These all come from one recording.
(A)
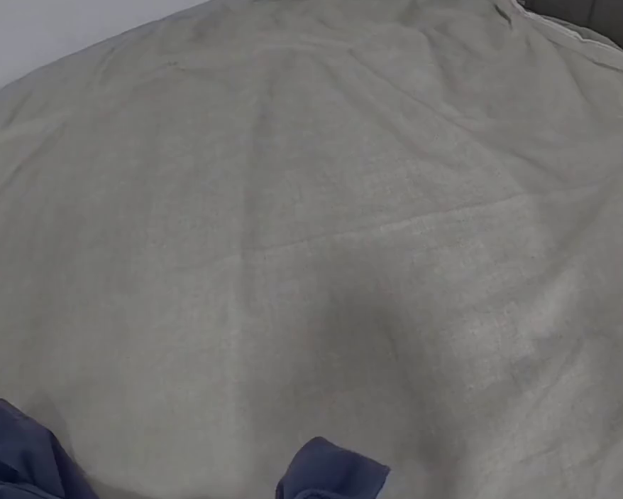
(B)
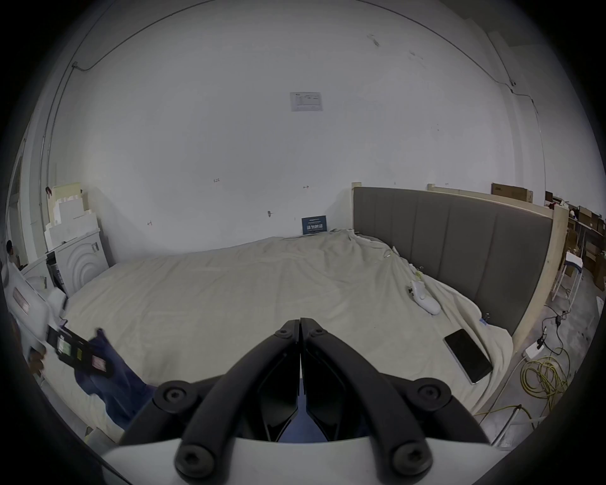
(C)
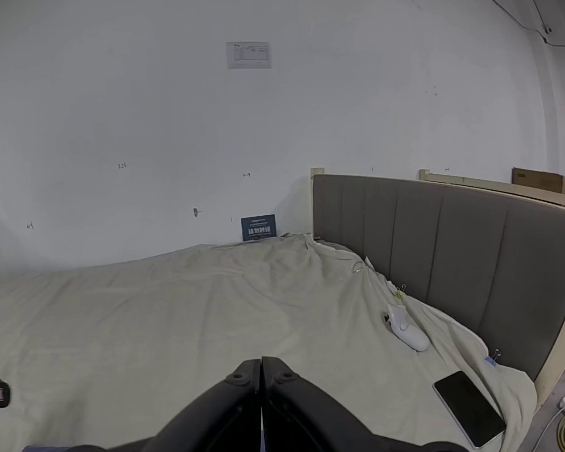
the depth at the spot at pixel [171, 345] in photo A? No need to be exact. 222mm
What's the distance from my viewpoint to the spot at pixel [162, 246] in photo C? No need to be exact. 1168mm
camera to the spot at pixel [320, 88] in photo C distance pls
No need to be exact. 1242mm
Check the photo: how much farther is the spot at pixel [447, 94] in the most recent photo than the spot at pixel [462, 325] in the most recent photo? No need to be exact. 1095mm
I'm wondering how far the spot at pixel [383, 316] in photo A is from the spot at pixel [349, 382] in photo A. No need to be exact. 44mm
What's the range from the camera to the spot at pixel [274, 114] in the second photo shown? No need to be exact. 1002mm
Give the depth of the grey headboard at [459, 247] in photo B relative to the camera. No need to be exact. 384mm
